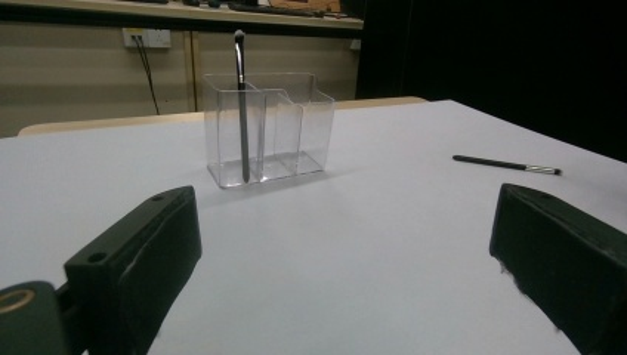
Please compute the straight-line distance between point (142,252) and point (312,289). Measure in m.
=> roughly 0.179 metres
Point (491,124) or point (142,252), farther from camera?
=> point (491,124)
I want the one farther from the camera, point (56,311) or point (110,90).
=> point (110,90)
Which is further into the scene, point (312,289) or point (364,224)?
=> point (364,224)
